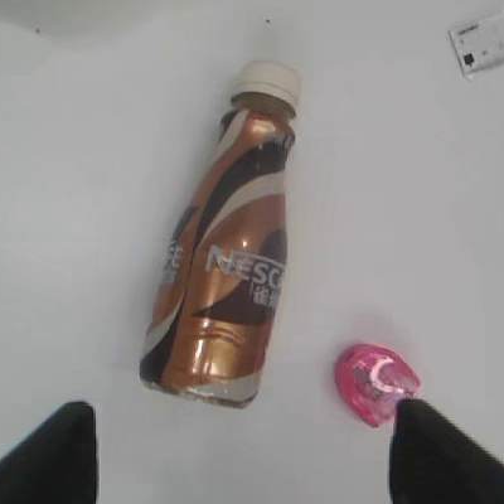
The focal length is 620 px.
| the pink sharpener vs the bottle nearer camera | The bottle. |
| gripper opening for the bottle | 0.05 metres. |
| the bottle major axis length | 0.16 metres. |
